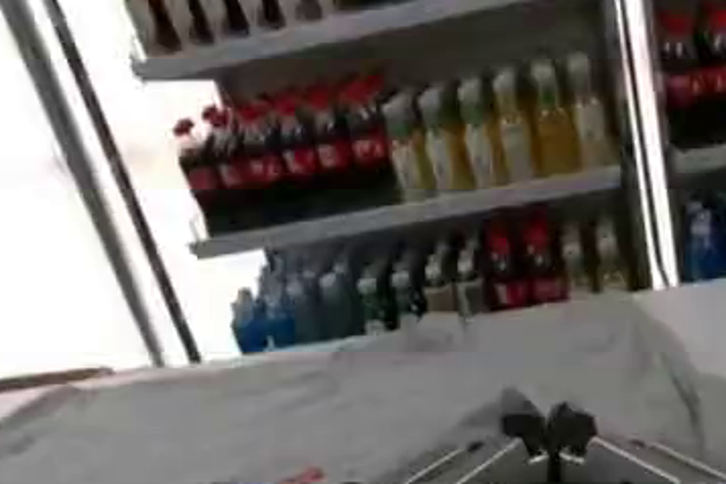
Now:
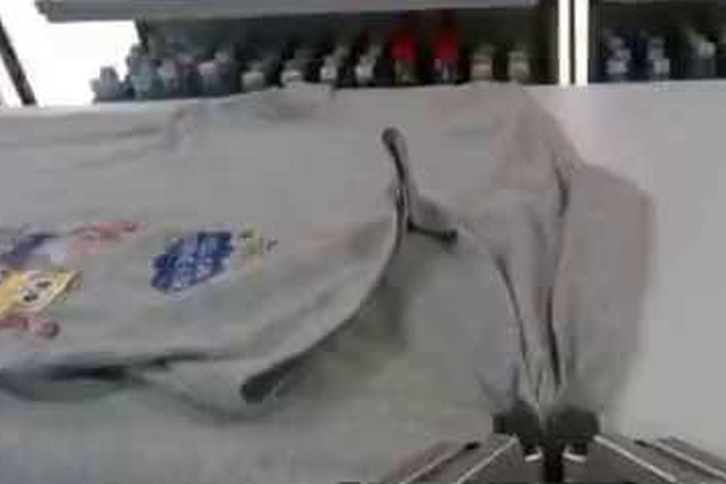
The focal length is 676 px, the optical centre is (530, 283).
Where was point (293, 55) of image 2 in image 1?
[400, 258]
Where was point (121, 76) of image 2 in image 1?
[254, 295]
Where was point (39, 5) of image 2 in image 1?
[191, 247]
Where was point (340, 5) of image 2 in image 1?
[441, 211]
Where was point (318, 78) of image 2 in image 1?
[424, 279]
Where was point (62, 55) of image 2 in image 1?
[207, 285]
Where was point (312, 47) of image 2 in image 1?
[416, 248]
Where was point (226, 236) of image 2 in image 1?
hidden
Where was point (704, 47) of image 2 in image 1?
out of view
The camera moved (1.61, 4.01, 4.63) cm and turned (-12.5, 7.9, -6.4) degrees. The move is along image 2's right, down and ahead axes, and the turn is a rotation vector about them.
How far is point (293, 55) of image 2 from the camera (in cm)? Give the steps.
Match in image 1: (400, 258)
Lens distortion: small
Without the rotation = (400, 258) rotated by (12.5, -7.9, 6.4) degrees = (306, 82)
Shift in y = 82 − 55 = 27 px
Pixels from centre = 82 − 283 = -201 px
Depth = (focal length × move down − pixels from centre × move ahead) ÷ shift = (676 × 4.01 − (-201) × 4.63) ÷ 27 = (2710.76 − (-930.63)) ÷ 27 = 3641.39 ÷ 27 = 134.9 cm
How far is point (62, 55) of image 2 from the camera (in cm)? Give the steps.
Match in image 1: (207, 285)
Lens distortion: too large to triangulate
Depth by eye ≈ 185.9 cm
